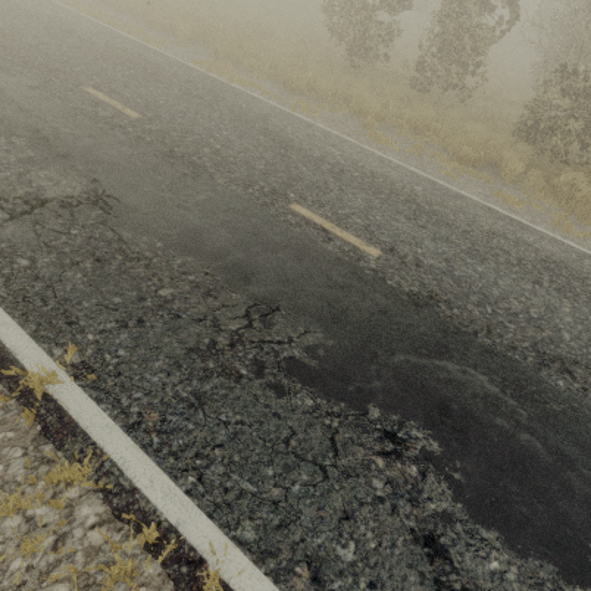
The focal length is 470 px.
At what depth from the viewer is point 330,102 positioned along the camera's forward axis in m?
12.2

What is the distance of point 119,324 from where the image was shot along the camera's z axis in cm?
442

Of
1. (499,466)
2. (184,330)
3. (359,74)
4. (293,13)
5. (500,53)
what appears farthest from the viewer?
(500,53)

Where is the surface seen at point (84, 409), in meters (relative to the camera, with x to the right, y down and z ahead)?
(-1.52, 0.82, 3.76)

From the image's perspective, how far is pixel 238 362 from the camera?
4239mm

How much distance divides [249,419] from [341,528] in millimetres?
1051

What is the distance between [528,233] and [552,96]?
17.9ft

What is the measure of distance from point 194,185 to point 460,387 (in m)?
4.36

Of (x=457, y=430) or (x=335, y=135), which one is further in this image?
(x=335, y=135)

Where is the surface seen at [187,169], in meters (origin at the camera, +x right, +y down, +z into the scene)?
(-1.52, -1.83, 6.90)

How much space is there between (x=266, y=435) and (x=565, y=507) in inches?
92.5

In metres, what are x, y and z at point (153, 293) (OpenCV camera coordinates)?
(-1.34, -0.04, 4.78)

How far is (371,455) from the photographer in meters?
3.69

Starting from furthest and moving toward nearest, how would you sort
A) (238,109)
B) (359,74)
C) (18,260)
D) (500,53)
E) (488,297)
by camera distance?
(500,53) > (359,74) > (238,109) > (488,297) > (18,260)

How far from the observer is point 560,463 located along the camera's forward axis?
3802 millimetres

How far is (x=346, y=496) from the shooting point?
3.42 meters

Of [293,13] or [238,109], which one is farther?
[293,13]

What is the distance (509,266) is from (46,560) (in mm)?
5826

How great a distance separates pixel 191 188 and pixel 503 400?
15.3ft

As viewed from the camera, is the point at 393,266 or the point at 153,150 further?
the point at 153,150

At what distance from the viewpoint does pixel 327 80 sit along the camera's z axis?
12.3 m

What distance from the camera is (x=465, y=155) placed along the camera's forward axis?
10180mm

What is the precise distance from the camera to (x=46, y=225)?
17.7ft
